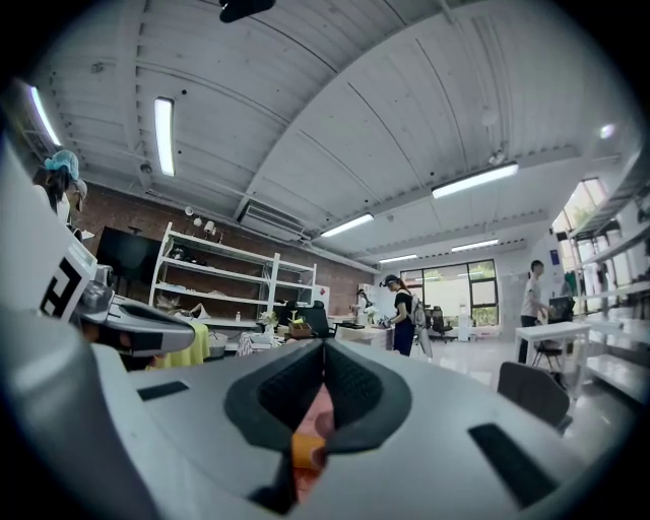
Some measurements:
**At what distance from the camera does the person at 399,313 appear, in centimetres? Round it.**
183 centimetres

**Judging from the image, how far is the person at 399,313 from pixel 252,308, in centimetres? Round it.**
280 centimetres

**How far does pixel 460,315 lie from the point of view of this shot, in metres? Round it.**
3.60 metres

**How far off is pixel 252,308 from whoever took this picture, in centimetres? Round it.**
299 centimetres

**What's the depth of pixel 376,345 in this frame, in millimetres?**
1667 millimetres

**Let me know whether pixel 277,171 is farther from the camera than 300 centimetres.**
No

